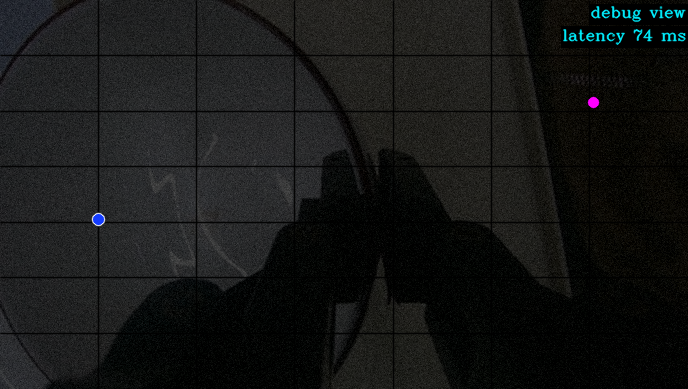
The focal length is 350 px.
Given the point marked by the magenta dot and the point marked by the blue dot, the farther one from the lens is the point marked by the magenta dot.
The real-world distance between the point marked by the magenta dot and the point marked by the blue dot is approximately 0.272 m.
